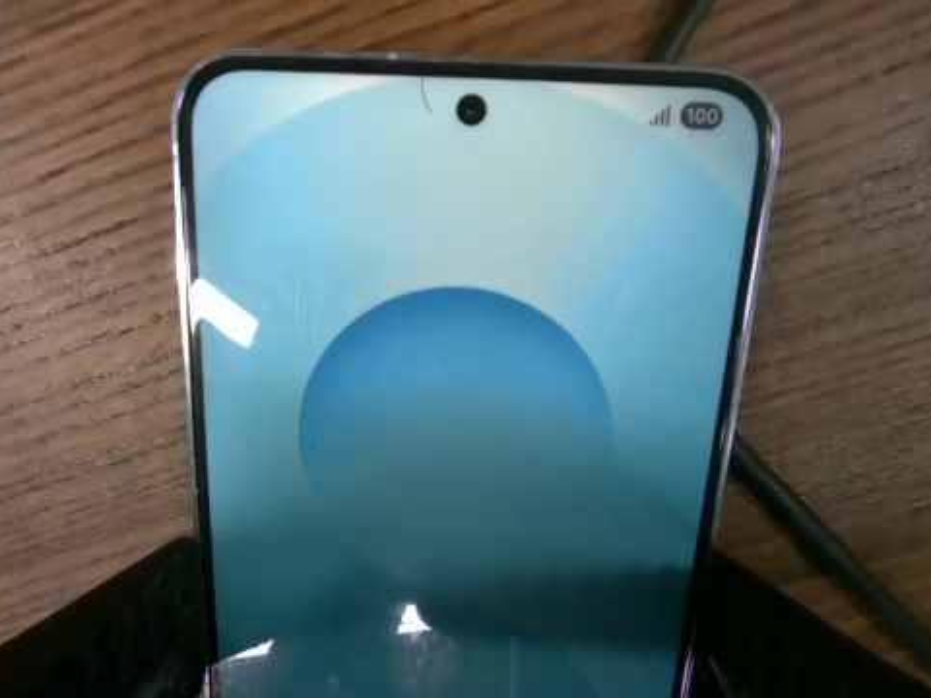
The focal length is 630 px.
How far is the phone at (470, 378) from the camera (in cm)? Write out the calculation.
Physical size ≈ 6.8 cm
Endpoints: (187, 372), (737, 384)
Size in the image = √((737 - 187)² + (384 - 372)²) = 550 px
Distance from the camera = focal length · physical size / size in the image = 630 · 6.8 / 550 = 7.8 cm
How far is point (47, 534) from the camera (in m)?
0.098
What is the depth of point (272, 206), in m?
0.073
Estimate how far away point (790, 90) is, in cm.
8.4
